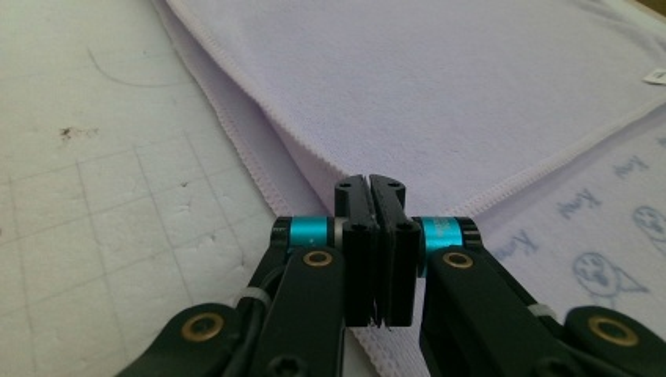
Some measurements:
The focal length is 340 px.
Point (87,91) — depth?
Somewhere near 14.4 centimeters.
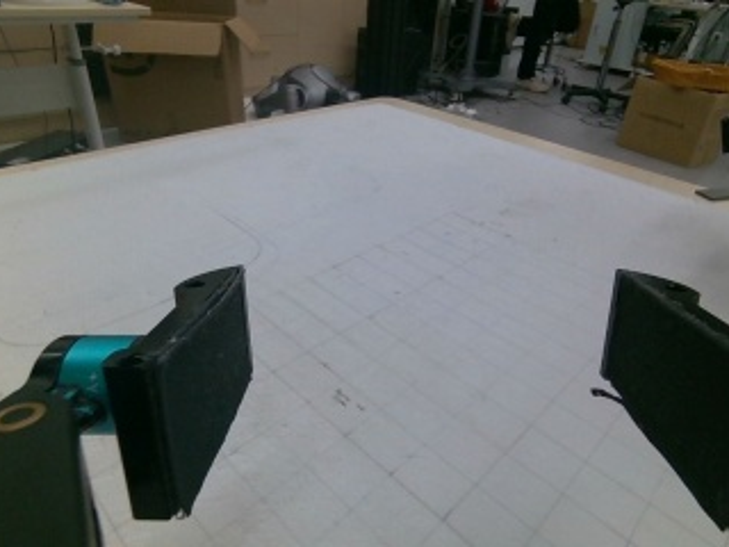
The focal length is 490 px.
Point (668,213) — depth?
Somewhere near 39.6 centimeters.
